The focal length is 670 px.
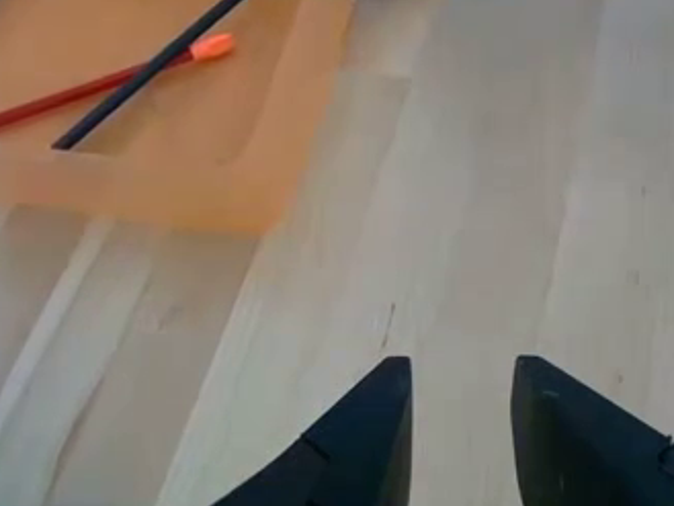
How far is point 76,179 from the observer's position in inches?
12.77

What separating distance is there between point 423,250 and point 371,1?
0.562ft

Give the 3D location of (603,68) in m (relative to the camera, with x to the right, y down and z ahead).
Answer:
(0.141, -0.098, 0.343)

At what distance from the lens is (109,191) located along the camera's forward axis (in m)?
0.33

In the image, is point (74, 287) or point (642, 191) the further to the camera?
point (74, 287)

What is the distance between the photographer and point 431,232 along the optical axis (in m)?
0.32

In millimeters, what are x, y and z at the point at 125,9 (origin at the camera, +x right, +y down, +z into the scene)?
(-129, -151, 431)

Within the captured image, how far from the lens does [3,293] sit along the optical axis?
13.66 inches

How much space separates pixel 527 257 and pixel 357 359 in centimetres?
9.2

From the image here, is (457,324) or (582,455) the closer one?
(582,455)

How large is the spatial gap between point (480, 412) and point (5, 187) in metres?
0.26

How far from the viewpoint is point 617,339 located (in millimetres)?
275

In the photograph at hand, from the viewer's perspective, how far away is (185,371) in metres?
0.31

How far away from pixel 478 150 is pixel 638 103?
0.283ft

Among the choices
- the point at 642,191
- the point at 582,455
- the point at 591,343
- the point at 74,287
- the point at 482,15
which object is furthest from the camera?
the point at 482,15

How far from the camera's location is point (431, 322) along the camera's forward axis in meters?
0.30

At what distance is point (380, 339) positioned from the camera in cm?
29.7
